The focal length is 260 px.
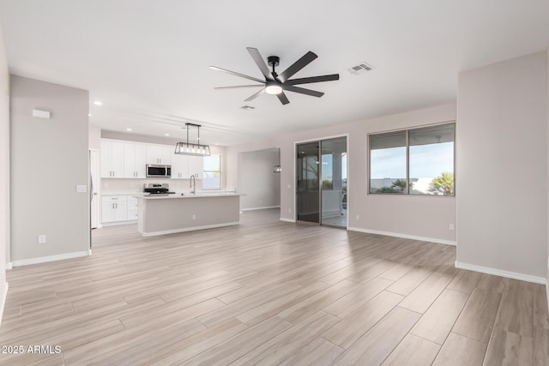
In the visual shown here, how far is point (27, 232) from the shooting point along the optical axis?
3766 mm

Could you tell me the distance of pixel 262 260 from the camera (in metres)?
4.00

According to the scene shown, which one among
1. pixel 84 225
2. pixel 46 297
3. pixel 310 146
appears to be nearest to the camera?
pixel 46 297

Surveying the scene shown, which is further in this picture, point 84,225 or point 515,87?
point 84,225

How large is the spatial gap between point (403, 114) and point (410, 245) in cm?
277

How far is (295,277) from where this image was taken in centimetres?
326

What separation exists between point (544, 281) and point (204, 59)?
4786 mm

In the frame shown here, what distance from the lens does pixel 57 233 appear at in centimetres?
398

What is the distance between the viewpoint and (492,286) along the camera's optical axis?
2.97 meters

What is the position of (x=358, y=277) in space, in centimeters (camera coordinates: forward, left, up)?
(326, -105, -118)

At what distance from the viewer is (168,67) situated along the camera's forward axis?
3.42m

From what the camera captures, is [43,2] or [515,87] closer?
[43,2]

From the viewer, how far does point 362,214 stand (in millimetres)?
6355

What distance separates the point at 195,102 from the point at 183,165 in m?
4.47

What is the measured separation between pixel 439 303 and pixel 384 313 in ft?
2.14

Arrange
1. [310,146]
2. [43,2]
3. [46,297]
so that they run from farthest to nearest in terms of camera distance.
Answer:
[310,146], [46,297], [43,2]

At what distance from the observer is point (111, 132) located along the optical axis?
7555mm

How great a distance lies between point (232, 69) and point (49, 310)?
3.26m

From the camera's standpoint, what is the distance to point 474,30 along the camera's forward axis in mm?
2576

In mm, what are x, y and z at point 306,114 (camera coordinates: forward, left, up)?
(5691, -703, 1501)

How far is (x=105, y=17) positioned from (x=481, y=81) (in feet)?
14.5

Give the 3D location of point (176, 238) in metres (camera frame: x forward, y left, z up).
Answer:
(5.49, 2.07, -1.18)
